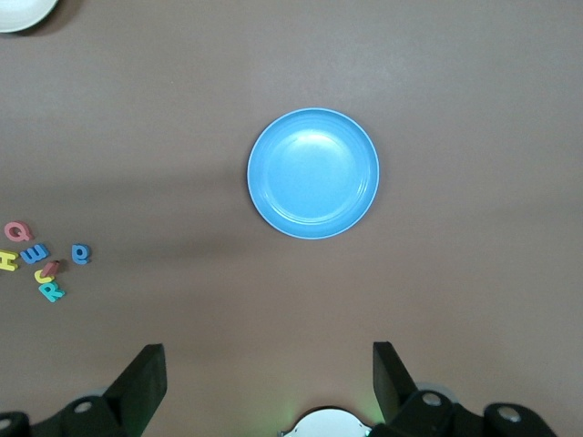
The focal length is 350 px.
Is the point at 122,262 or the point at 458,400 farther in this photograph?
the point at 458,400

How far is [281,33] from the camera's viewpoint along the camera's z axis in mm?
494

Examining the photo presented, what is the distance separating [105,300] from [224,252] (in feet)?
0.742

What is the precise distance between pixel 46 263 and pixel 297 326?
434mm

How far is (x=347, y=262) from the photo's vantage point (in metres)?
0.593

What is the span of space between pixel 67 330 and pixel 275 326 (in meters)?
0.365

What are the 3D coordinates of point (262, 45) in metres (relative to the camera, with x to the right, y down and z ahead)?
(-0.043, -0.248, 0.497)

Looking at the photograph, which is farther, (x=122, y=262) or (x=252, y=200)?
(x=122, y=262)

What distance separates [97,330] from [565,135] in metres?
0.838

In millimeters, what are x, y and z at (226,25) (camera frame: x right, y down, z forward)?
(-94, -272, 489)

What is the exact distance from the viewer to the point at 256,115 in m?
0.523

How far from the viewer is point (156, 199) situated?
0.554 meters

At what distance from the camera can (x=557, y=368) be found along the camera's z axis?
665 mm

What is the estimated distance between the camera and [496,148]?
1.793 feet

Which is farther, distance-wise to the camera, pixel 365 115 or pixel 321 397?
pixel 321 397

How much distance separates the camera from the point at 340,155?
0.540m

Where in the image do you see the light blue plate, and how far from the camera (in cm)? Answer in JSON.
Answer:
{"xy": [312, 173], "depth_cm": 54.7}

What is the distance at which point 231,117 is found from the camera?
0.523 m
